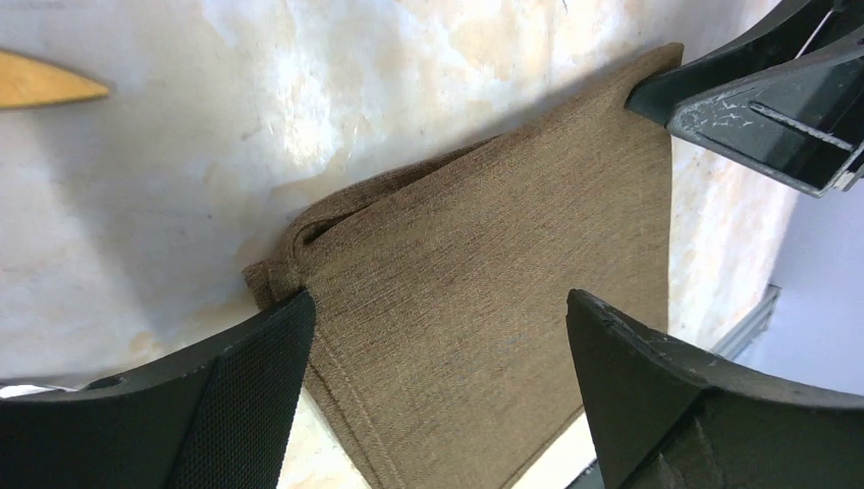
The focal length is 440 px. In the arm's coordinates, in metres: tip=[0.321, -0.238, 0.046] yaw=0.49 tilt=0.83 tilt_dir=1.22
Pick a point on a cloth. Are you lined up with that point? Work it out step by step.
Cloth: at (438, 307)
Going straight down, the gripper lands at: (391, 274)
Error right in the picture ≈ 0.024 m
Error up in the picture ≈ -0.023 m
Picture right, in the arm's axes = (cos(yaw), sin(yaw)) = (cos(0.49), sin(0.49)) = (0.882, 0.471)
Picture up, in the arm's axes = (-sin(yaw), cos(yaw)) = (-0.471, 0.882)
Move = error right × picture right + error up × picture up = 0.024 × (0.882, 0.471) + (-0.023) × (-0.471, 0.882) = (0.032, -0.009) m
New position = tip + move = (0.321, -0.238) + (0.032, -0.009) = (0.353, -0.247) m
Distance to move = √(0.032² + (-0.009)²) = 0.033 m
Lined up (within 0.02 m)? 0.033 ≥ 0.02, so no
